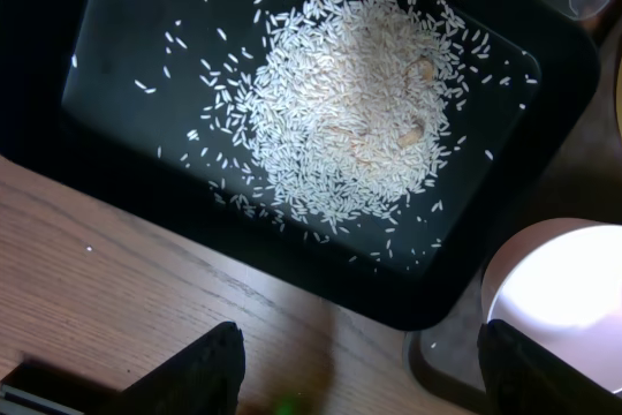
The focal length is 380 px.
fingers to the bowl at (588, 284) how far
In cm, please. ~22.6 cm.
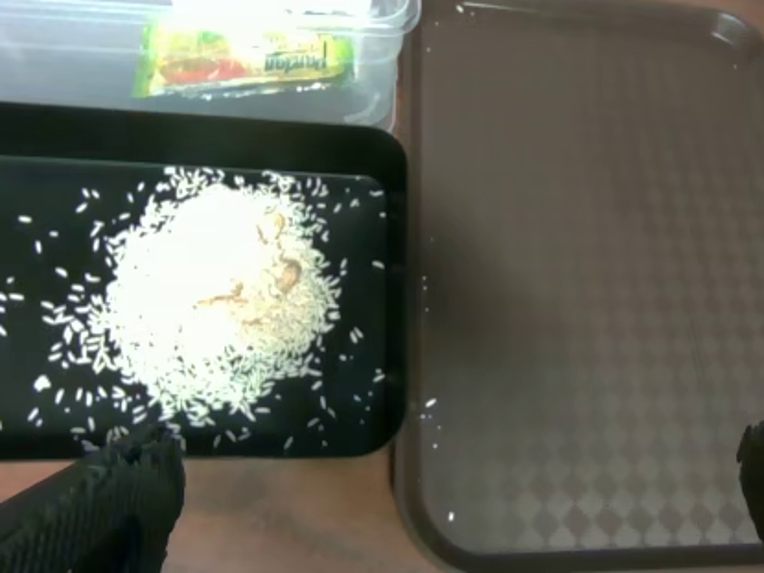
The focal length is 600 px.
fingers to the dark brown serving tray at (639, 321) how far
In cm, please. ~29.8 cm.
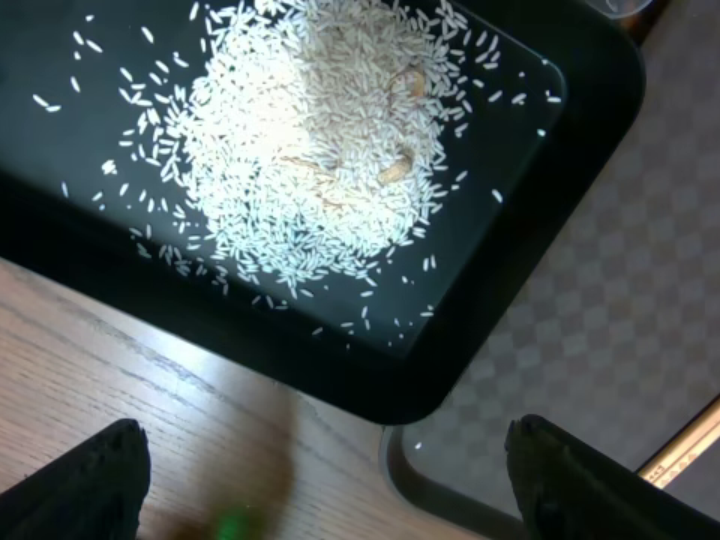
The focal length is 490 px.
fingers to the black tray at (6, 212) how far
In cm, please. ~20.4 cm.
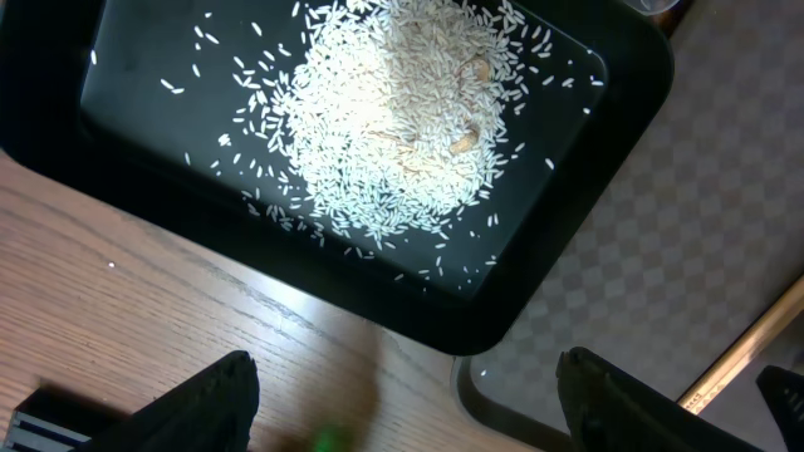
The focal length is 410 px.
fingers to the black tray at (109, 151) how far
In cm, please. ~22.1 cm.
